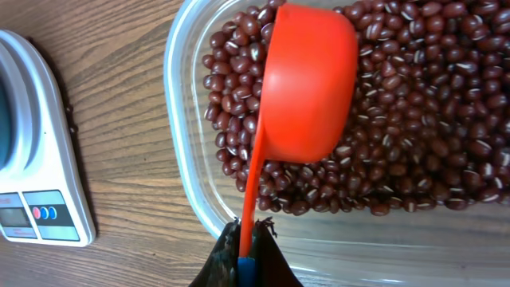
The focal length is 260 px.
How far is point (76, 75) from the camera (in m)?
0.24
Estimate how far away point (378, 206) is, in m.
0.11
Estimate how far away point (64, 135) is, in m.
0.24
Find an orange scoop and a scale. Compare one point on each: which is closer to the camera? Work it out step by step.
Orange scoop: at (312, 56), depth ~ 8.4 cm
Scale: at (45, 214), depth ~ 25.8 cm
Depths: 8.4 < 25.8
Closer to the camera: orange scoop
